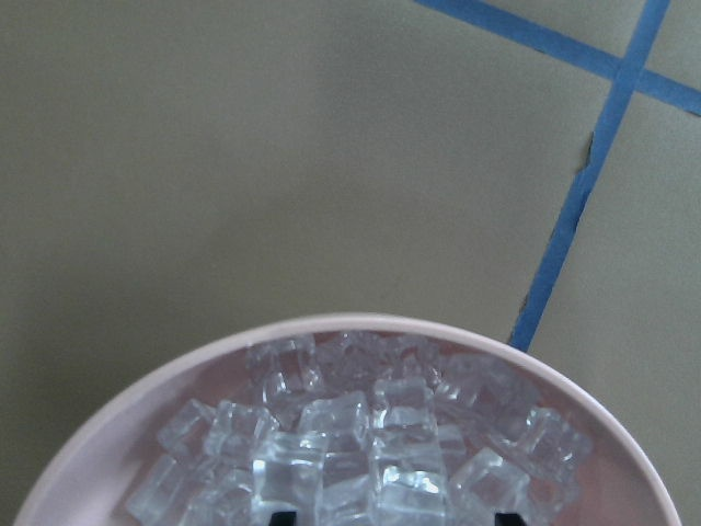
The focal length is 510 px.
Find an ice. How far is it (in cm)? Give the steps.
Location: (288, 460)
Endpoints: (253, 478), (321, 480)
Span in pixels = sqrt((321 - 253)^2 + (480 - 478)^2) = 68 px
Physical span: about 2.4 cm
Distance = focal length * physical span / span in pixels = 510 * 2.4 / 68 = 18.0 cm
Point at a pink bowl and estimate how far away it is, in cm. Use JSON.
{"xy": [81, 490], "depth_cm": 15.8}
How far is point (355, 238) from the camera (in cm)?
22.6
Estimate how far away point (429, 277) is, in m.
0.230
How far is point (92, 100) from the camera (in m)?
0.214
